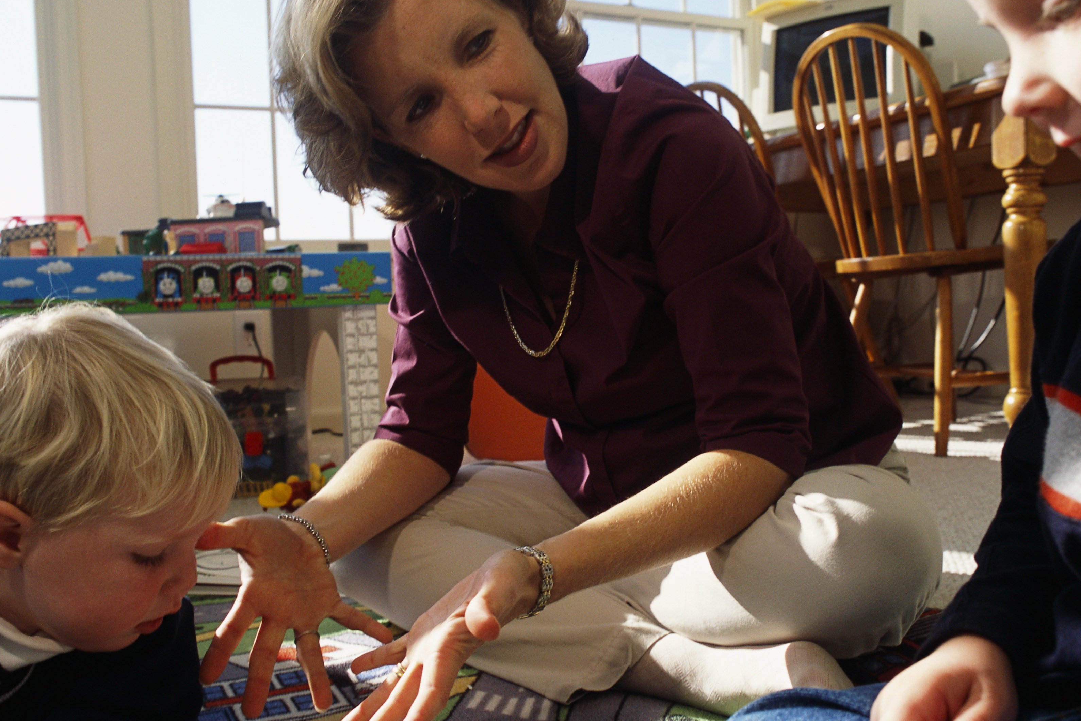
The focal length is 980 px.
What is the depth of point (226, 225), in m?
2.197
